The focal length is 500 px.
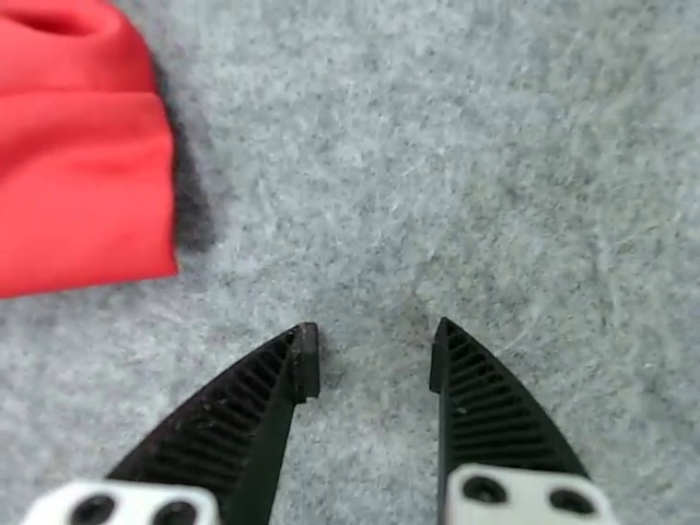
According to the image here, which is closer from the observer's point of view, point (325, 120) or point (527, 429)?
point (527, 429)

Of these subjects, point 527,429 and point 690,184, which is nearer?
point 527,429

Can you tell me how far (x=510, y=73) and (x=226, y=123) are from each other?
6.7 centimetres

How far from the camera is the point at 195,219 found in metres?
0.12

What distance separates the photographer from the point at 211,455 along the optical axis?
3.37 inches

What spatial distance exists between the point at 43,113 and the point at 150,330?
5.4 centimetres

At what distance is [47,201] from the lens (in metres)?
0.10

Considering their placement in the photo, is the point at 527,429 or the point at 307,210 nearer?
the point at 527,429

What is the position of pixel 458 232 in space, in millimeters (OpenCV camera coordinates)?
(30, -6, 123)

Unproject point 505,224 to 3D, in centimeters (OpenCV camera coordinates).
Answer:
(4.2, -0.8, 12.3)

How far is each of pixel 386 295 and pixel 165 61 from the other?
7.5 centimetres

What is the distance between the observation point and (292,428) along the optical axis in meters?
0.13

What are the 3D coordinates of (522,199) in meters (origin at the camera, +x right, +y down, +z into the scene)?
(0.045, -0.014, 0.122)

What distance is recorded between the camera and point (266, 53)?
0.371 ft

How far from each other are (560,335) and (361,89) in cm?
8.0

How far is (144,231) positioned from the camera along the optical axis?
0.10 metres

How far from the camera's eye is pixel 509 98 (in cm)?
11.8

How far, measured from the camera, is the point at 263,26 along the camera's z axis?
0.367 feet

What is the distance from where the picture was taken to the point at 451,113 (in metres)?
0.12

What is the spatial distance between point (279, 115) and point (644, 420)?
0.408 feet
